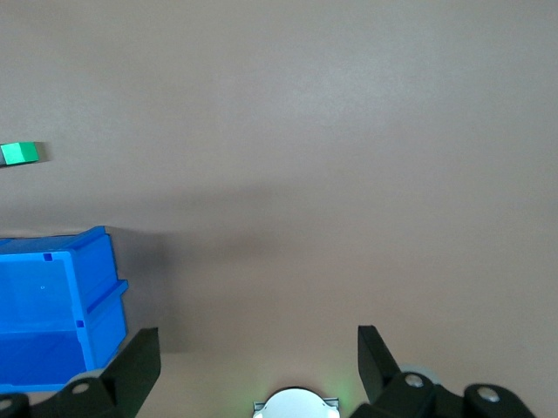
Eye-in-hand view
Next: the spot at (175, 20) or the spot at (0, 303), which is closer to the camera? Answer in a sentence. The closer one is the spot at (175, 20).
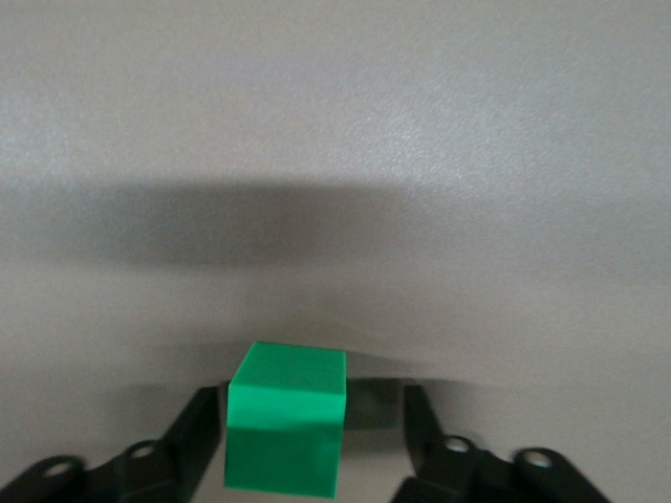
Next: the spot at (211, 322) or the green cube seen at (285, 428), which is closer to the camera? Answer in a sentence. The closer one is the green cube seen at (285, 428).
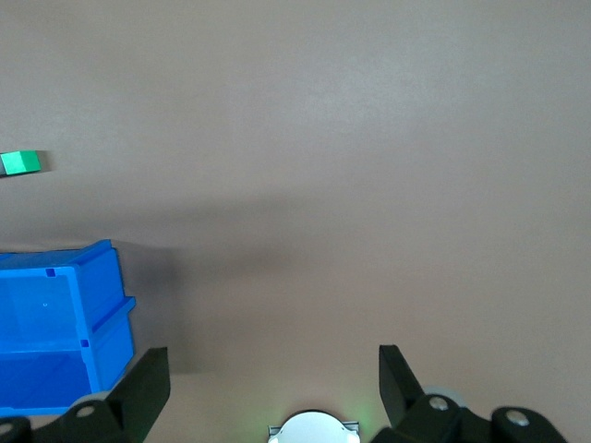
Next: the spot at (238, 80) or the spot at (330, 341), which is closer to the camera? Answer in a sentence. The closer one is the spot at (238, 80).
